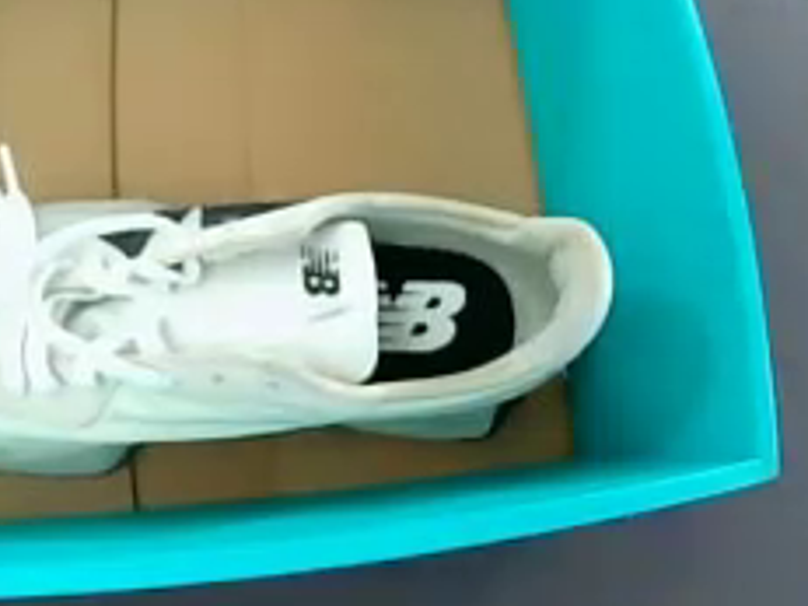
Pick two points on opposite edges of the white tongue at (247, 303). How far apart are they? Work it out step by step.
Actual size ≈ 7.1 cm
Edge pixels: (152, 303), (376, 303)
Size in pixels = 376 - 152 = 224 px
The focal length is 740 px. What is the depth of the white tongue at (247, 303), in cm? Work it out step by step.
Depth = focal length · actual size / size in pixels = 740 · 7.1 / 224 = 23.5 cm
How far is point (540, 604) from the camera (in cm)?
34.6
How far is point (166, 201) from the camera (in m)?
0.320
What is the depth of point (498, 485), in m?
0.271
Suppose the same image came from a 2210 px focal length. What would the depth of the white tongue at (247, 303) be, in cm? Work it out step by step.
Depth = focal length · actual size / size in pixels = 2210 · 7.1 / 224 = 70.0 cm
